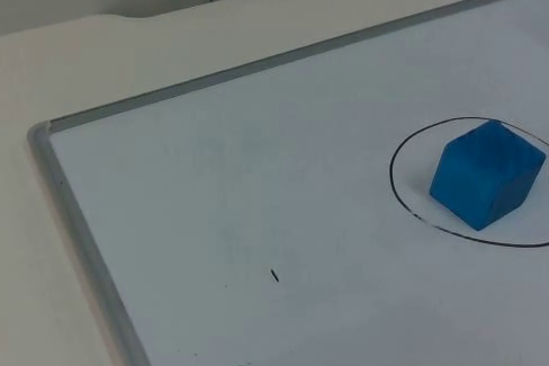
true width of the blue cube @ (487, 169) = 7.0 centimetres
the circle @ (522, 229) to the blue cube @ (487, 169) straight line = 6.1 centimetres
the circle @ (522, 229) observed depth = 50.3 centimetres
